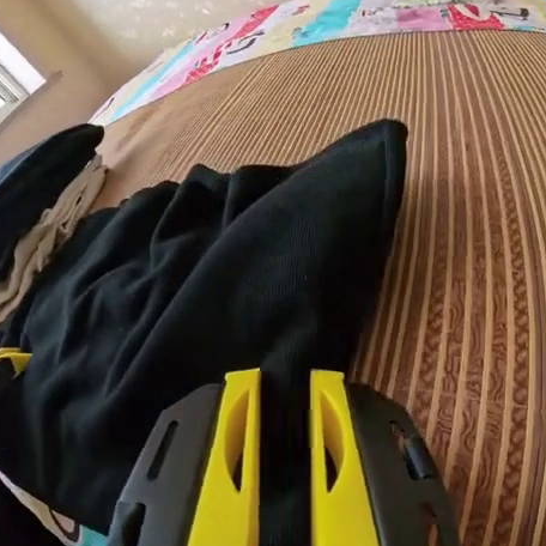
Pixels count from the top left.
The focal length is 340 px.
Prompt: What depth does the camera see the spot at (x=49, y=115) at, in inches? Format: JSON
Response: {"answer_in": 53.5}

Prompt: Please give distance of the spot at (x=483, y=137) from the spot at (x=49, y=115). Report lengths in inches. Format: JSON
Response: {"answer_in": 69.3}

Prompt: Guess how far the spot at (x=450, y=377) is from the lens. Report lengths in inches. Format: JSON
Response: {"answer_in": 6.3}

